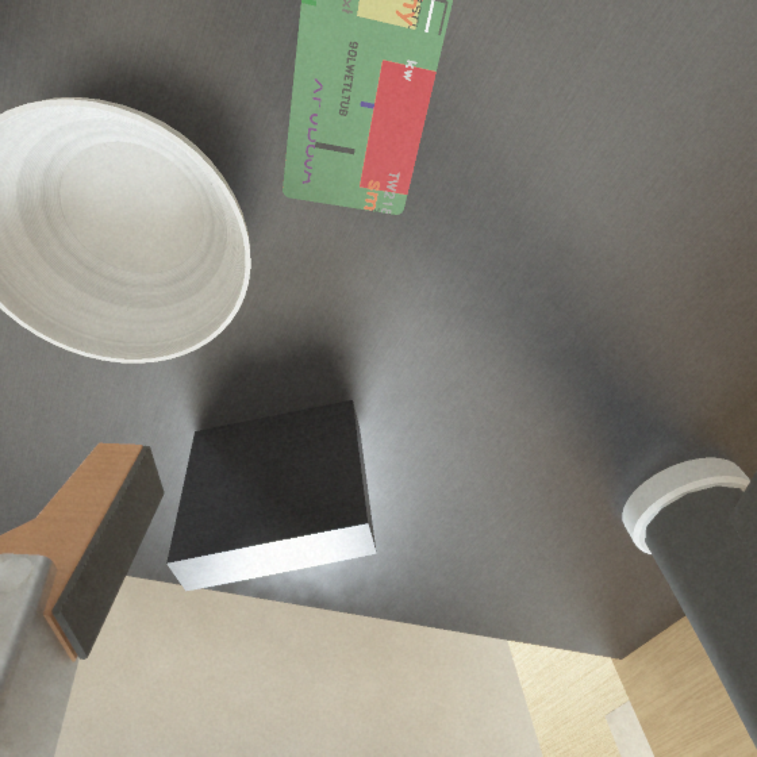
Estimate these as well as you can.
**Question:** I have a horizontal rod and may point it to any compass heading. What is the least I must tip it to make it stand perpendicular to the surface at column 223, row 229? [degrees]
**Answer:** 37

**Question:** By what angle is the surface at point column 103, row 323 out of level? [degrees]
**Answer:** 65

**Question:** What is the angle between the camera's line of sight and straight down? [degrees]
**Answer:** 38

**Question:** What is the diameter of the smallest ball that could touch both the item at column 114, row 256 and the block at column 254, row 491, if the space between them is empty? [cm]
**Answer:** 7.9

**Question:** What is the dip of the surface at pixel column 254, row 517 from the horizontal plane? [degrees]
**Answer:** 90

